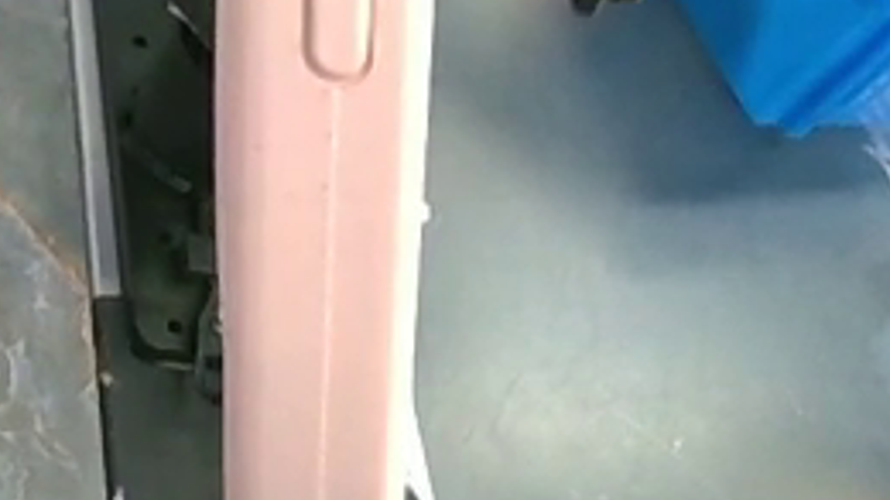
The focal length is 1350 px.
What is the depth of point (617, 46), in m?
0.744
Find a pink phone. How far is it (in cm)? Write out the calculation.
Position in the image: (323, 196)
Opposite edges: (220, 254), (415, 257)
Size in the image = sqrt((415 - 220)^2 + (257 - 254)^2) = 195 px
Real size: about 1.2 cm
Distance = focal length * real size / size in the image = 1350 * 1.2 / 195 = 8.3 cm
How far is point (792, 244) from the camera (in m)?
0.719
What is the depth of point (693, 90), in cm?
75.6
